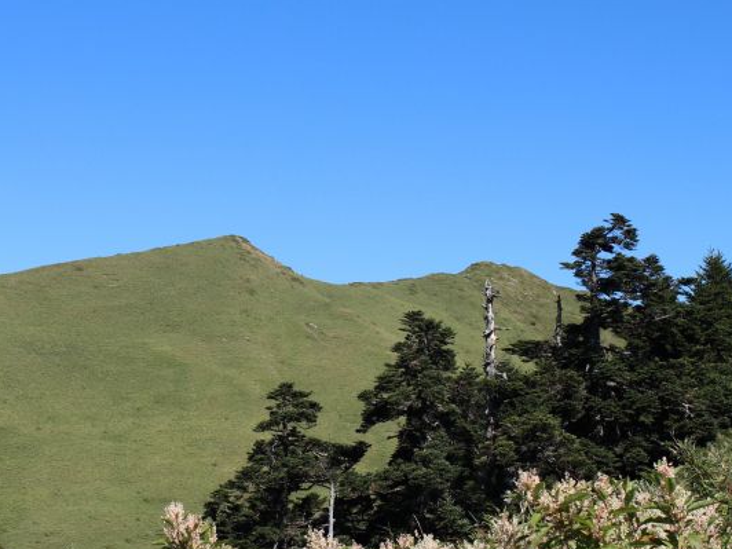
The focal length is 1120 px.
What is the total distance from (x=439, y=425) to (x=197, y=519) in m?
47.5

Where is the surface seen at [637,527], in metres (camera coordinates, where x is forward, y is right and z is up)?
(10.81, 2.50, -2.34)

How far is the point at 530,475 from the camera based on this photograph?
11.9 metres

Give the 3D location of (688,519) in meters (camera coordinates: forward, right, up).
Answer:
(10.99, 3.01, -2.29)

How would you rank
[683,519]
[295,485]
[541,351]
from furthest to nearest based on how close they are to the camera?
[541,351]
[295,485]
[683,519]

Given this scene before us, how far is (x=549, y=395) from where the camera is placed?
61.3 meters

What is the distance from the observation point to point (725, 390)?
68063 millimetres

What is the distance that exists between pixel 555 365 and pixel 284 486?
1786cm

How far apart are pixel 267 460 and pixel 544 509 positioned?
49035 millimetres

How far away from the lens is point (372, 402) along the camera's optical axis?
6244cm

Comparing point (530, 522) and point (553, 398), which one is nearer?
point (530, 522)

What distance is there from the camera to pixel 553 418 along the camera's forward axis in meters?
56.0

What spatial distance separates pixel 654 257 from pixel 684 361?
6824 millimetres

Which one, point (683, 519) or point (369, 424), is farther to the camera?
point (369, 424)

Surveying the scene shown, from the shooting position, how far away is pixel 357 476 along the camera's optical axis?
60.3 m

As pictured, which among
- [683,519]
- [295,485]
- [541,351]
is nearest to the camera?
[683,519]

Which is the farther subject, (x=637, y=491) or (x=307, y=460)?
(x=307, y=460)

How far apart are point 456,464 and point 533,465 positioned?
412cm

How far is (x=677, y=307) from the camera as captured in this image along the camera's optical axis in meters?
70.9

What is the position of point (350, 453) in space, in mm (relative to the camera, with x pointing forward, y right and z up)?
(60627, -906, -9564)

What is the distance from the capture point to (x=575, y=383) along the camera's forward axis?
2477 inches

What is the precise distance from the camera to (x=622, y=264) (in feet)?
227

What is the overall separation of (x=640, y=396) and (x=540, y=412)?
8.42 meters
